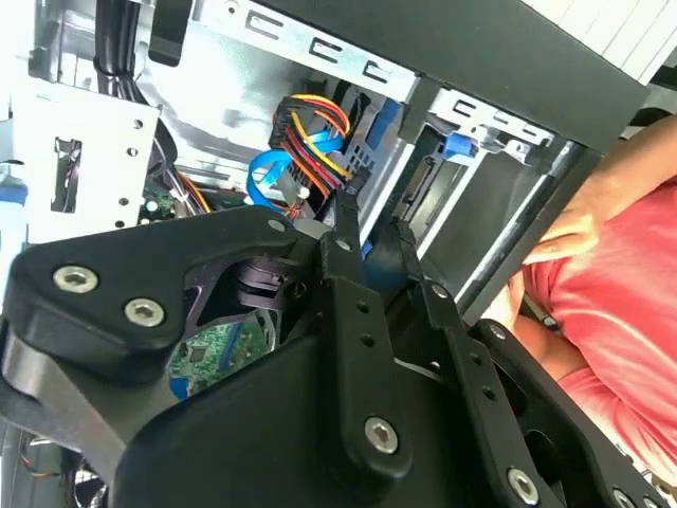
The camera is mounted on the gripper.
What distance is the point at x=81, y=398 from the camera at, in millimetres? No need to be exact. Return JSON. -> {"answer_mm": 61}
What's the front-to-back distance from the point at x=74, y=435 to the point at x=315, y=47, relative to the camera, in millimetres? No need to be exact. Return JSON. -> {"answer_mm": 75}
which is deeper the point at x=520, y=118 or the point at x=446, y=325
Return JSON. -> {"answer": "point at x=520, y=118"}
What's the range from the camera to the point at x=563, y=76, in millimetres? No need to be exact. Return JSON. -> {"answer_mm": 182}
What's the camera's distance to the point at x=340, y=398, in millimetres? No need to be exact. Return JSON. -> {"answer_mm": 66}
